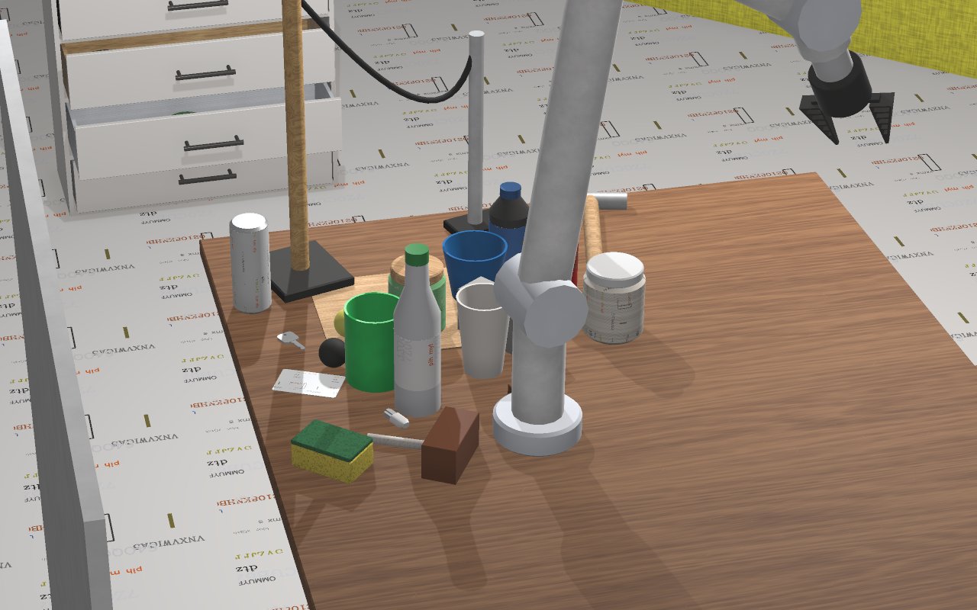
Could you check if the key at x=290, y=338 is closer to the camera than 14 feet?
Answer:
yes
Give the depth of the spot at x=755, y=608 relative to the camera. A rough figure will do. Don't use digits.
Answer:
nine feet
Looking at this photo, what's the depth of the marker at x=396, y=441? A rough figure will do. Don't use digits.
Answer:
ten feet
How far does the camera sit from the box at x=449, y=445? A rough figure will do. Don't use digits.
Answer:
nine feet
What distance separates the marker at x=396, y=441 from the key at x=290, y=338? A rough figure will do. Don't use digits.
Answer:
one foot
Say the depth of the spot at x=442, y=417. A rough figure will do. Don't use digits.
Answer:
ten feet
Please report the distance between the lens and the spot at x=926, y=164. A rough figure will do. Don't use digits.
Answer:
eighteen feet
